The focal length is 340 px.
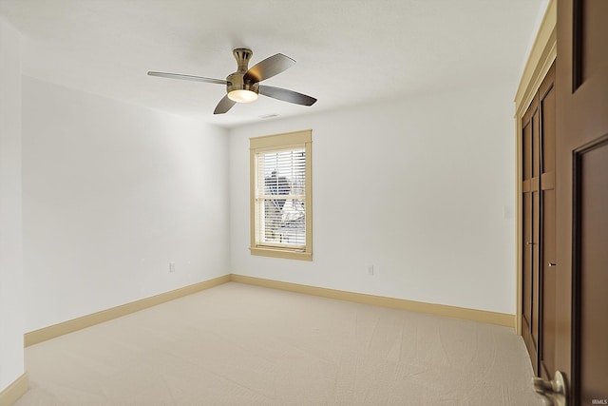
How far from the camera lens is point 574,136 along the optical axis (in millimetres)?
729

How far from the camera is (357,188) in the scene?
4.45 metres

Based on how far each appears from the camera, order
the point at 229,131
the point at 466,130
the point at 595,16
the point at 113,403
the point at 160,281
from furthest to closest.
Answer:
the point at 229,131 > the point at 160,281 > the point at 466,130 > the point at 113,403 > the point at 595,16

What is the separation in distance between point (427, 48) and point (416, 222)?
2028 mm

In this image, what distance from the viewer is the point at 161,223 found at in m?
4.55

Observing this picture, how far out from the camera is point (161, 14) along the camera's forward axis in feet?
7.10

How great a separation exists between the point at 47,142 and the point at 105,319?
6.52 feet

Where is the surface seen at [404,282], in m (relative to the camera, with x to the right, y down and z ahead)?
(1.23, 0.98, 4.15)

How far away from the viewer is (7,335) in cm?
228

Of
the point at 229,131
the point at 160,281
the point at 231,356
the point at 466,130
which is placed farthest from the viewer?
the point at 229,131

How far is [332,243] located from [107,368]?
2.87 meters

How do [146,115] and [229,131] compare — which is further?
[229,131]

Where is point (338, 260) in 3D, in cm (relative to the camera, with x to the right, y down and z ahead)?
(47, 78, 462)

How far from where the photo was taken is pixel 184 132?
487cm

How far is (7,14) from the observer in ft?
7.02

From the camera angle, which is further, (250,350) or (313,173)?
(313,173)

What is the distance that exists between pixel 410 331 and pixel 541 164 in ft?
6.64

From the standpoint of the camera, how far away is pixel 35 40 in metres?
2.48

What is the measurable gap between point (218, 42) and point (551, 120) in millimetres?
2315

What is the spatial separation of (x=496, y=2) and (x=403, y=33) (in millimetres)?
599

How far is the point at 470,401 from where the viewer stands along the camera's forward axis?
7.36 ft

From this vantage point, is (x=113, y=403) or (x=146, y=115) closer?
(x=113, y=403)

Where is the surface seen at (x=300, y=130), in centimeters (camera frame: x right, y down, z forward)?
(-5, -104, 488)
